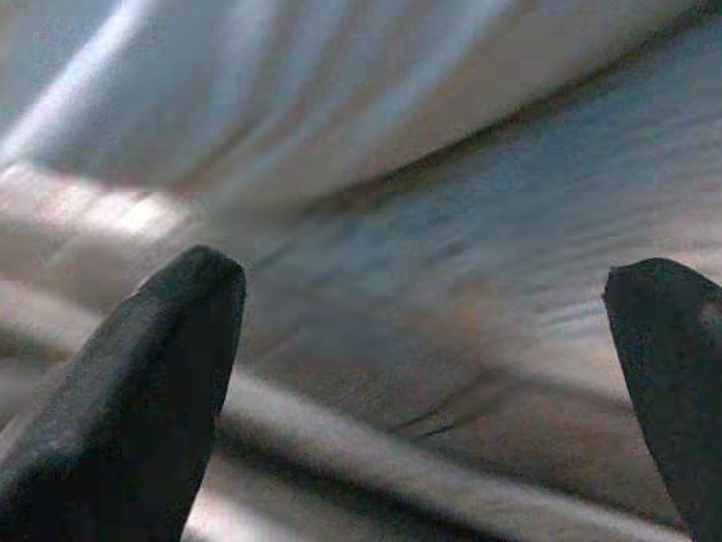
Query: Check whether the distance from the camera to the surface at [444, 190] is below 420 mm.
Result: Yes.
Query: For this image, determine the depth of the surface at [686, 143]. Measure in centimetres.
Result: Somewhere near 17.1 cm.
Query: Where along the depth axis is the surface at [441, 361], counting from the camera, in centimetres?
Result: I'd say 16.9 cm.
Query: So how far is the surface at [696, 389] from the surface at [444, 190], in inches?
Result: My estimate is 4.4 in.
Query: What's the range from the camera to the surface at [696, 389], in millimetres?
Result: Roughly 73 mm.
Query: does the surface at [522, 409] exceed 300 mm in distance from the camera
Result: No.
